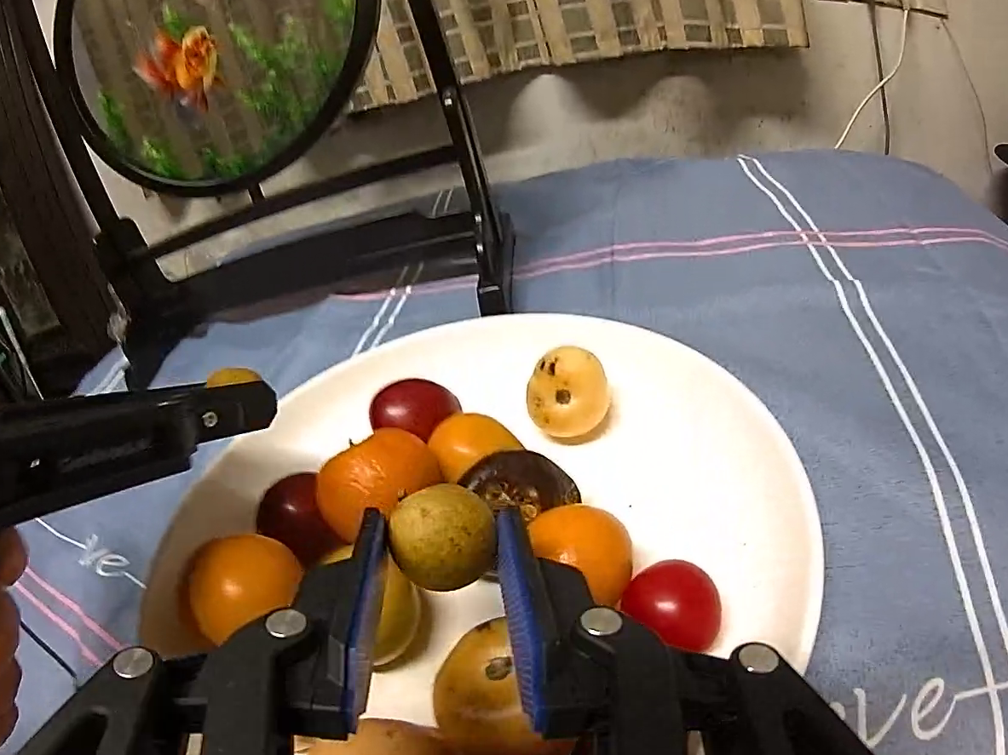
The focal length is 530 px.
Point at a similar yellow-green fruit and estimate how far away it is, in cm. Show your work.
Position in the image: (442, 535)
Edges: (436, 484), (449, 591)
Size in the image = √((449 − 436)² + (591 − 484)²) = 108 px
Actual size ≈ 2.5 cm
Depth = focal length × actual size / size in the image = 530 × 2.5 / 108 = 12.3 cm
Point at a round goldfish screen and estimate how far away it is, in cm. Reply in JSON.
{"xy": [219, 31], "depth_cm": 29.2}
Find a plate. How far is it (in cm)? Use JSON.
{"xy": [717, 448], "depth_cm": 18.0}
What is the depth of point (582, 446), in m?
0.221
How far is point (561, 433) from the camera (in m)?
0.218
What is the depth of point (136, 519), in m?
0.269
